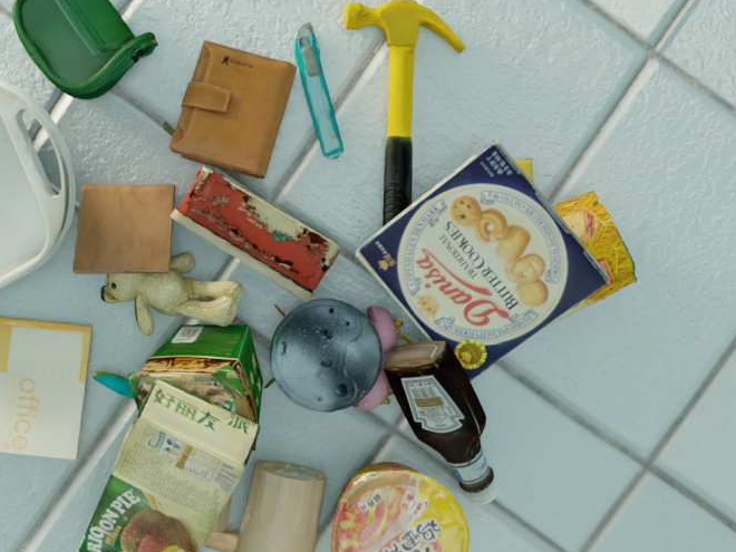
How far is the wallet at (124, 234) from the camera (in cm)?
107.4
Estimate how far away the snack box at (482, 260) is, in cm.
103.9
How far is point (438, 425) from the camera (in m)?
1.04
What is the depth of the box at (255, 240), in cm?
106.6
